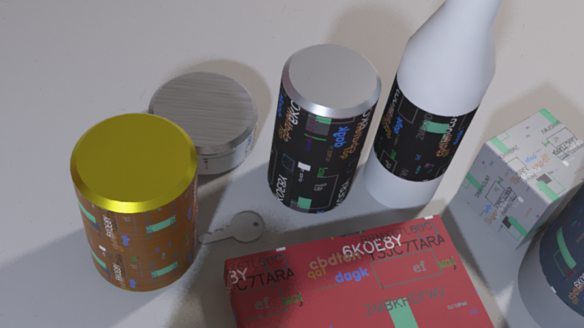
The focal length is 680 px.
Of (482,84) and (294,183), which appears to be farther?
(294,183)

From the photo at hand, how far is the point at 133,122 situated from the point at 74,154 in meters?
0.040

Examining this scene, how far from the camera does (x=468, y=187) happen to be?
53.4 centimetres

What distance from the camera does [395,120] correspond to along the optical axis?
469 mm

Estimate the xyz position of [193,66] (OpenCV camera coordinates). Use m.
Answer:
(-0.087, -0.086, 0.600)

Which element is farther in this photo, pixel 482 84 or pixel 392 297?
pixel 392 297

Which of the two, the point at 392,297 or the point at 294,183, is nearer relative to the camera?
the point at 392,297

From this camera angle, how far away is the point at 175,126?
418 mm

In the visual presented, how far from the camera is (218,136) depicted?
0.512m

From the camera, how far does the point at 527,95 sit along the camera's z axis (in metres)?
0.626

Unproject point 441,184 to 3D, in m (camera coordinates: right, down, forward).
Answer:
(0.122, 0.017, 0.553)

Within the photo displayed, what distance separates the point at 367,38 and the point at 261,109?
0.139m

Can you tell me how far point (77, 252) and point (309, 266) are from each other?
0.165m

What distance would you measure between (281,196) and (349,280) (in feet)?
0.291

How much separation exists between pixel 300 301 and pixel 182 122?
6.55 inches

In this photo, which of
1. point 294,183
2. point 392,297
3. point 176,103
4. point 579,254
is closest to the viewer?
point 579,254

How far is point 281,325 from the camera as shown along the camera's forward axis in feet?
1.437

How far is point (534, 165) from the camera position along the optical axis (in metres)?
0.489

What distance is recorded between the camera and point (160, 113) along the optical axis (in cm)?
51.9

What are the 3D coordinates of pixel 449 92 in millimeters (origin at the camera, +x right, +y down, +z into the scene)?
(98, -45, 424)

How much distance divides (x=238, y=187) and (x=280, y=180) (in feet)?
0.145

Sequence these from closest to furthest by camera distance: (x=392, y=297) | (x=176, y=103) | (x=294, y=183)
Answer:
(x=392, y=297)
(x=294, y=183)
(x=176, y=103)

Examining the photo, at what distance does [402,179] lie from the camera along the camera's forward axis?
0.502m
